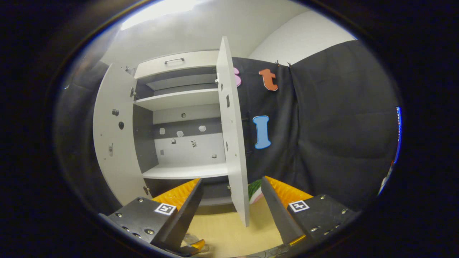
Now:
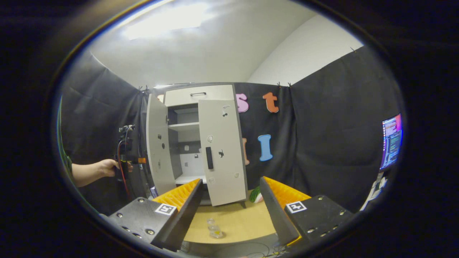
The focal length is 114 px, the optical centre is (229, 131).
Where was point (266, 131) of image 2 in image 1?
[264, 112]
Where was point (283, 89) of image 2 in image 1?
[282, 67]
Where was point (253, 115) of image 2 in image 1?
[247, 93]
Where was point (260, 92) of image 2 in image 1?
[256, 68]
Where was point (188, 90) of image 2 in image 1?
[164, 59]
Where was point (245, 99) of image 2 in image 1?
[237, 73]
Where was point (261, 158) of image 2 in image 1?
[256, 145]
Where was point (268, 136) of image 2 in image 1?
[265, 117]
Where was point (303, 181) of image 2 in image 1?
[306, 175]
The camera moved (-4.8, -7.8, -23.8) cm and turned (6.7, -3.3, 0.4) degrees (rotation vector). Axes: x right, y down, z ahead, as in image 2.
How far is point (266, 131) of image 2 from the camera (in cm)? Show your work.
In image 1: (264, 112)
Lens distortion: small
Corrected for the turn = (264, 112) rotated by (-6.7, 3.3, -0.4) degrees = (271, 125)
Shift in y = 125 - 131 = -6 px, too small to triangulate
Depth ≈ 119.5 cm
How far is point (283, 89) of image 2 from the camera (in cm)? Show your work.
In image 1: (282, 67)
Lens distortion: too large to triangulate
Depth ≈ 132.2 cm
